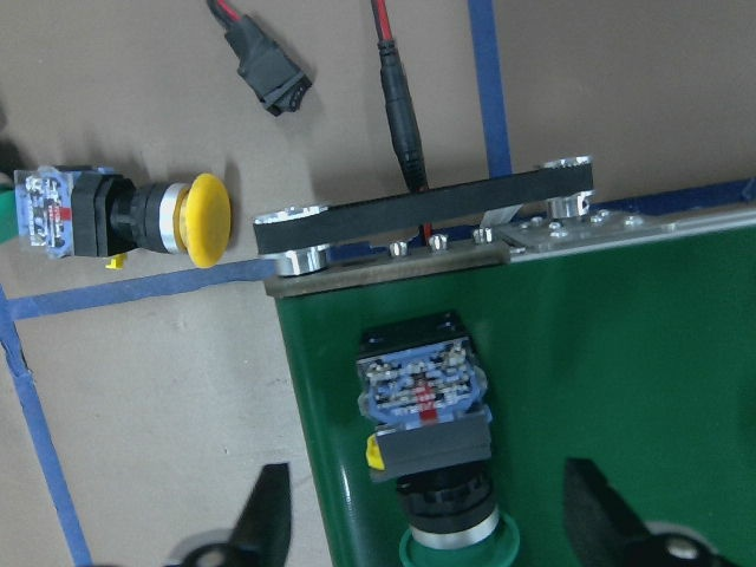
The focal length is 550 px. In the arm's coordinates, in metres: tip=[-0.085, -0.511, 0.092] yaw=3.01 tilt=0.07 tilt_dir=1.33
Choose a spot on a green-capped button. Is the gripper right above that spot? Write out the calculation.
Green-capped button: pixel (425, 431)
Going straight down, the gripper lands at: (421, 463)
Offset right in the image ≈ 0.002 m
Offset up in the image ≈ 0.011 m
Image right, in the arm's axes = (cos(yaw), sin(yaw)) = (cos(3.01), sin(3.01)) = (-0.991, 0.131)
Image up, in the arm's axes = (-sin(yaw), cos(yaw)) = (-0.131, -0.991)
Move = offset right × image right + offset up × image up = 0.002 × (-0.991, 0.131) + 0.011 × (-0.131, -0.991) = (-0.003, -0.011) m
Target = tip + move = (-0.085, -0.511) + (-0.003, -0.011) = (-0.088, -0.522) m
Length of the move = √((-0.003)² + (-0.011)²) = 0.011 m
Lined up (within 0.02 m)? 0.011 < 0.02, so yes
